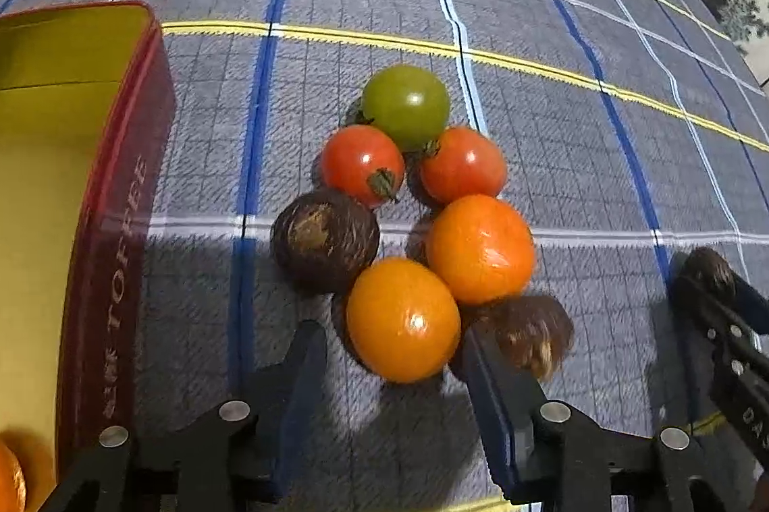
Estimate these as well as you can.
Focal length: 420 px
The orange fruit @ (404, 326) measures 1.5 inches across.
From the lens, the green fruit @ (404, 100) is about 5.9 inches away.
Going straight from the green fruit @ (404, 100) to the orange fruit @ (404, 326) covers 3.3 inches.
